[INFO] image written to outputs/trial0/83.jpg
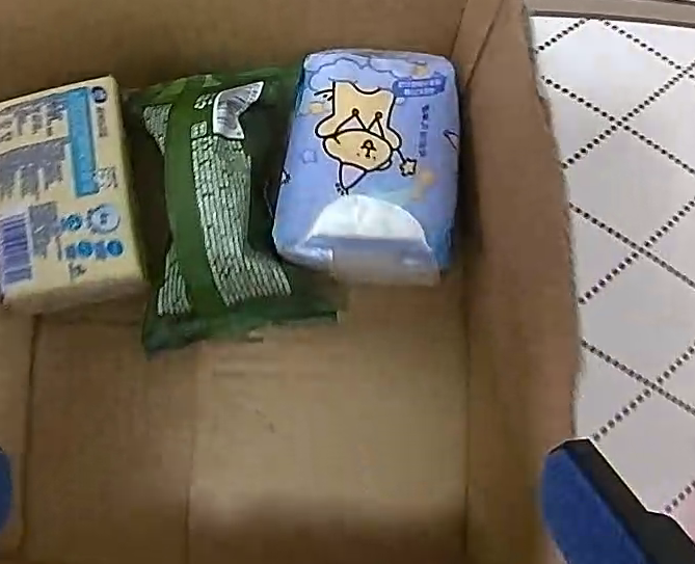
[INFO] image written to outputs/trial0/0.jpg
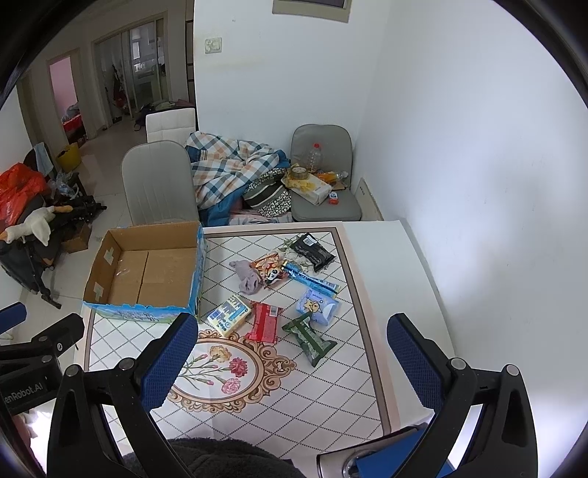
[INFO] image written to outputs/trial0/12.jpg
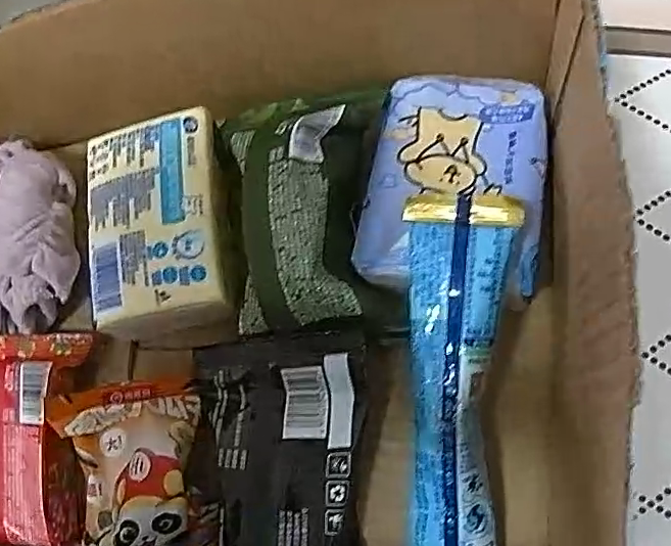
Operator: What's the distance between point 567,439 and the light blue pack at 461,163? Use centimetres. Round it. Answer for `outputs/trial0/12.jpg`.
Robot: About 12 cm
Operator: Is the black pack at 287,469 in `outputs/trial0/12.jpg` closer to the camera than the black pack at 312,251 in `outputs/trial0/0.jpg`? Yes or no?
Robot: Yes
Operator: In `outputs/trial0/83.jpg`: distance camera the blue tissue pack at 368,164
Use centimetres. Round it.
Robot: About 25 cm
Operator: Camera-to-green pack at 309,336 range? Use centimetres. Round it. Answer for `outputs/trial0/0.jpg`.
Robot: About 47 cm
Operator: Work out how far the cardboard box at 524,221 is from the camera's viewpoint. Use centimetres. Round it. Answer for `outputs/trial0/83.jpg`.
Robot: About 20 cm
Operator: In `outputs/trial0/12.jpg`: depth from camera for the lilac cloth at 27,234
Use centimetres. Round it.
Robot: About 28 cm
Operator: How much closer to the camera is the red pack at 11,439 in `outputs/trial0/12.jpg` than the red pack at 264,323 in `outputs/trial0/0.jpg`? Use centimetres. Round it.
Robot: 24 cm
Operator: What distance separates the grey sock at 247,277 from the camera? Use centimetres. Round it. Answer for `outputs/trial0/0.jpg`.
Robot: About 55 cm
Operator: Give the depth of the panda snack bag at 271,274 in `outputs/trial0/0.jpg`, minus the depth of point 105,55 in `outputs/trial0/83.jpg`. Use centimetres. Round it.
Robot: 30 cm
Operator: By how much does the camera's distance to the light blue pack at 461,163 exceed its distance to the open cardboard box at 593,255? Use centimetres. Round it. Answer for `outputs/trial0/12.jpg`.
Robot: About 7 cm
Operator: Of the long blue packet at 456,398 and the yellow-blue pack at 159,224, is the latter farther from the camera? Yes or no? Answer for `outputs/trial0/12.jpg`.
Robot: Yes
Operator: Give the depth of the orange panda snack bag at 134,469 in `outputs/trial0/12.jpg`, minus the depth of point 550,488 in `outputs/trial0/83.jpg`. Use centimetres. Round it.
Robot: 12 cm
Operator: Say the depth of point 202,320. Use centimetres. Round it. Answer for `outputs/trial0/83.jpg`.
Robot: About 24 cm
